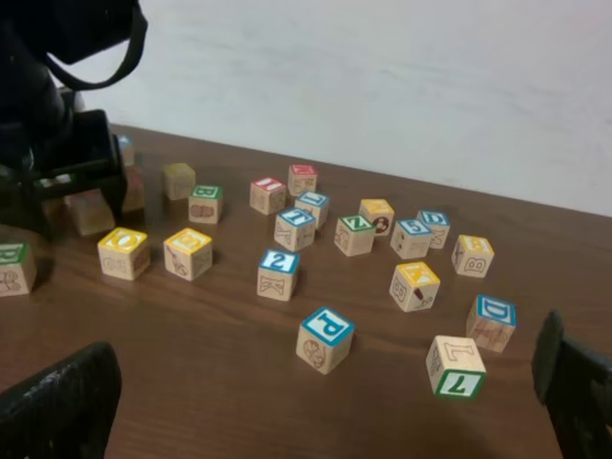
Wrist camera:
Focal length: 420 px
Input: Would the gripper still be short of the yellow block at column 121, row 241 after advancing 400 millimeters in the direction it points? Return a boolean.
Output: false
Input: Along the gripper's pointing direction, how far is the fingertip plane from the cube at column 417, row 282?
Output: 237 millimeters
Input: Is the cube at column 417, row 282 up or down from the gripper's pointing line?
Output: down
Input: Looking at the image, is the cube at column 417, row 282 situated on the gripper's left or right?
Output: right
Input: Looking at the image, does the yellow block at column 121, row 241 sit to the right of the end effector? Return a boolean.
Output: false
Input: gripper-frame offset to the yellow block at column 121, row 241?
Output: 172 millimeters to the left / 83 millimeters down / 237 millimeters forward
